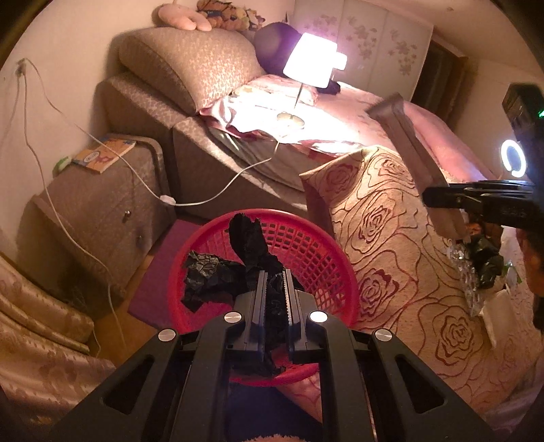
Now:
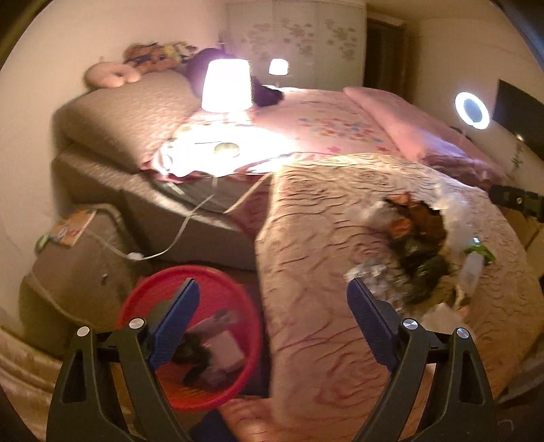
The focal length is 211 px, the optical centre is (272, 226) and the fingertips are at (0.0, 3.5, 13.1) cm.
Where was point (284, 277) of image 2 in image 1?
[403, 240]
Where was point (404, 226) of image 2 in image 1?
[476, 227]
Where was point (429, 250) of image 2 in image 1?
[495, 249]
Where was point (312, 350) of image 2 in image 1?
[431, 308]
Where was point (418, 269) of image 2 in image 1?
[485, 263]
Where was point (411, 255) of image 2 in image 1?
[483, 250]
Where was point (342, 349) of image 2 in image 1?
[446, 311]
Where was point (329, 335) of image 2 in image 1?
[439, 297]
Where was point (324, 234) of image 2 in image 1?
[423, 214]
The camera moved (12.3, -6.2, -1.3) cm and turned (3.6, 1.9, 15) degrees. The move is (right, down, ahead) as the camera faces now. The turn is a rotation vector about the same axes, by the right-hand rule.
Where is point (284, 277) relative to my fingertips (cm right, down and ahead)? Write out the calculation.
Same point in image 1: (403, 240)
Lens distortion: too large to triangulate
Depth by eye ≈ 21.2 cm
Right of the camera ≈ 1.2 cm
Down from the camera ≈ 5.3 cm
Offset = (right, down, depth) − fingertips = (1.2, 5.3, 21.2) − (0.0, 3.5, 13.1) = (1.2, 1.8, 8.1) cm
Between the fingers? no
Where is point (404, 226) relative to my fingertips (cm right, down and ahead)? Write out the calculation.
Same point in image 1: (476, 227)
Lens distortion: too large to triangulate
Depth by eye ≈ 22.1 cm
Right of the camera ≈ 16.2 cm
Down from the camera ≈ 0.0 cm
Offset = (right, down, depth) − fingertips = (16.2, 0.0, 22.1) − (0.0, 3.5, 13.1) = (16.2, -3.5, 9.0) cm
Between the fingers? no
